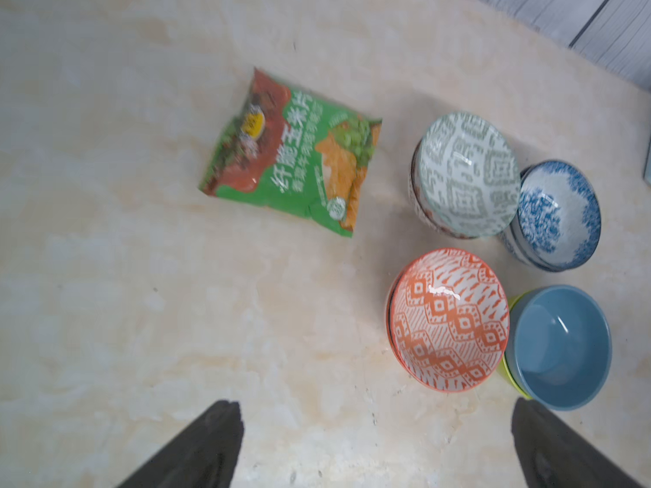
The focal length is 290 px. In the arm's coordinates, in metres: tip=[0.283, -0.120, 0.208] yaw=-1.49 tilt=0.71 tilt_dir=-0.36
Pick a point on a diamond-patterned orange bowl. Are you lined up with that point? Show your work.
Diamond-patterned orange bowl: pixel (450, 314)
Going straight down, the gripper lands at: (295, 329)
Error right in the image ≈ 0.141 m
Error up in the image ≈ 0.013 m
Image right, in the arm's axes = (cos(yaw), sin(yaw)) = (cos(-1.49), sin(-1.49)) = (0.081, -0.997)
Image up, in the arm's axes = (-sin(yaw), cos(yaw)) = (0.997, 0.081)
Move = error right * image right + error up * image up = 0.141 * (0.081, -0.997) + 0.013 * (0.997, 0.081) = (0.024, -0.140) m
Goal = tip + move = (0.283, -0.120) + (0.024, -0.140) = (0.307, -0.260) m
Distance to move = sqrt(0.024^2 + (-0.140)^2) = 0.142 m
Lined up (within 0.02 m)? 0.142 >= 0.02, so no
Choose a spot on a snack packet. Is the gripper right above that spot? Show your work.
Snack packet: pixel (295, 150)
Going straight down, the gripper lands at: (295, 329)
Error right in the image ≈ -0.010 m
Error up in the image ≈ 0.150 m
Image right, in the arm's axes = (cos(yaw), sin(yaw)) = (cos(-1.49), sin(-1.49)) = (0.081, -0.997)
Image up, in the arm's axes = (-sin(yaw), cos(yaw)) = (0.997, 0.081)
Move = error right * image right + error up * image up = -0.010 * (0.081, -0.997) + 0.150 * (0.997, 0.081) = (0.149, 0.022) m
Goal = tip + move = (0.283, -0.120) + (0.149, 0.022) = (0.432, -0.098) m
Distance to move = sqrt(0.149^2 + 0.022^2) = 0.151 m
Lined up (within 0.02 m)? 0.151 >= 0.02, so no
